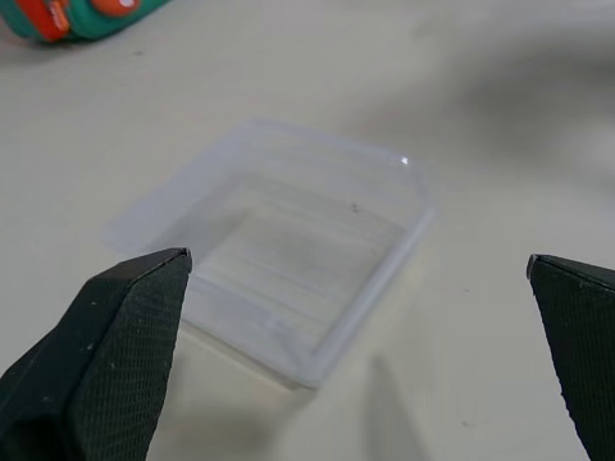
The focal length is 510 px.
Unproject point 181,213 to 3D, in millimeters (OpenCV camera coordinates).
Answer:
(-71, -10, 286)

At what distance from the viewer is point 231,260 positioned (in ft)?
0.83

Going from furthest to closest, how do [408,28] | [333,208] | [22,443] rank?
[408,28], [333,208], [22,443]

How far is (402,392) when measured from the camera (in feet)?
0.60

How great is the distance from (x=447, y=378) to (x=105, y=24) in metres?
0.41

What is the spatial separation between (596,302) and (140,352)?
7.2 cm

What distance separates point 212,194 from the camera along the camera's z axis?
0.29 m

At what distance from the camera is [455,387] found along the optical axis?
7.11 inches

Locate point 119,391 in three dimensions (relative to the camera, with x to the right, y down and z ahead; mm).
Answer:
(-26, 22, 70)

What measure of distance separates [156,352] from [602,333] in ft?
0.23

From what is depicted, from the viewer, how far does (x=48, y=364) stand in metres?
0.06

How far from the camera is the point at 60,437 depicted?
0.06 m

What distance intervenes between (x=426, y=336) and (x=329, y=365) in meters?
0.04

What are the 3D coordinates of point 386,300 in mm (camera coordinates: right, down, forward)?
(34, 30, 214)

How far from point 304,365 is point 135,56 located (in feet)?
1.17

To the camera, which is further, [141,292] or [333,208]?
[333,208]

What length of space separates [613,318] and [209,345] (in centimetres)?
17.0

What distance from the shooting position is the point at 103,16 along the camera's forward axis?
0.43 m

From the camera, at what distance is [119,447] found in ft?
0.23

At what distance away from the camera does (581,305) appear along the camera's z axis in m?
0.08

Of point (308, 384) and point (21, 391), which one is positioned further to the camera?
point (308, 384)

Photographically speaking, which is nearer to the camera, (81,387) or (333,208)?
(81,387)

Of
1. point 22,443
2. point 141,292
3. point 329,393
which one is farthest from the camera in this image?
point 329,393
